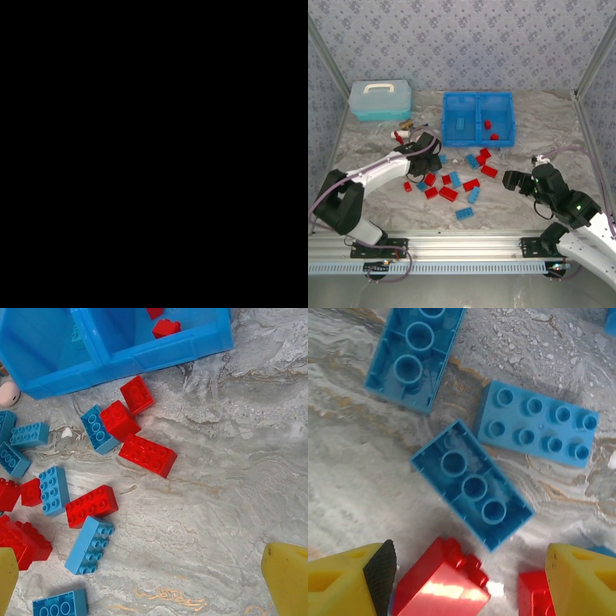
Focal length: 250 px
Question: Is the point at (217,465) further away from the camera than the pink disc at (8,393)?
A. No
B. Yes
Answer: A.

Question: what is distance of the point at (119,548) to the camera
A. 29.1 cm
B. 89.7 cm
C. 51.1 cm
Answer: A.

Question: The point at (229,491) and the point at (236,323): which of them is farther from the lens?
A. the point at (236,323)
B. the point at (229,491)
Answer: A.

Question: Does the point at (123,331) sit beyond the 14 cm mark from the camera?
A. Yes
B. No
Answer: A.

